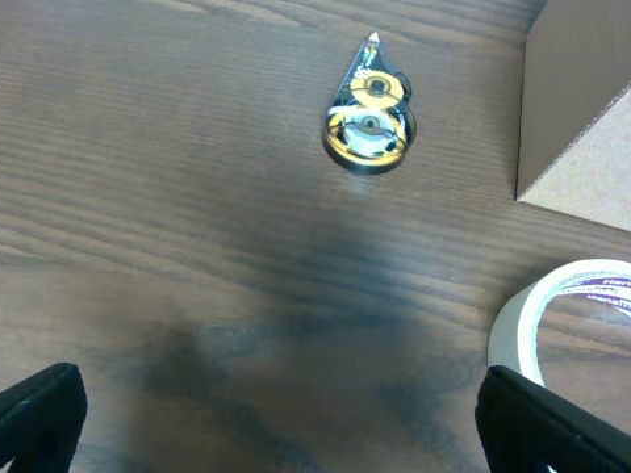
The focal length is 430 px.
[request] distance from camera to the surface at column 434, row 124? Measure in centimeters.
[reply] About 24.1 centimeters
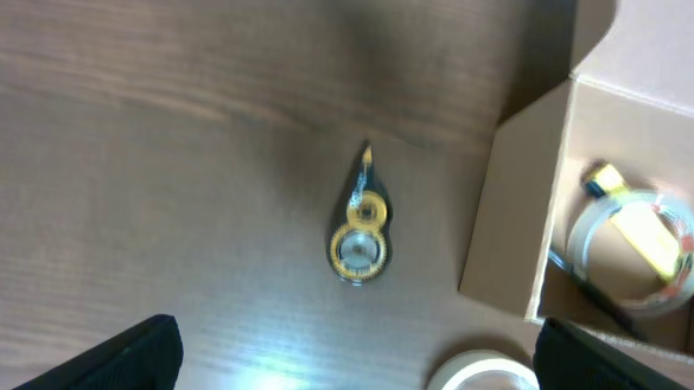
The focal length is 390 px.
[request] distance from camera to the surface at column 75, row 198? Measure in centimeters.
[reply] About 27.4 centimeters
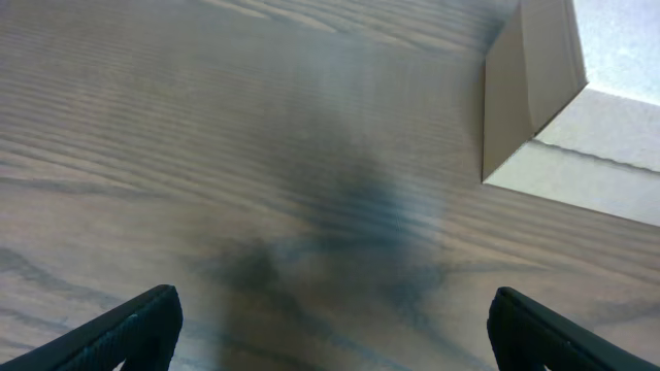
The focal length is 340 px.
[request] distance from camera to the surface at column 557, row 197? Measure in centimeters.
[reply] About 23.3 centimeters
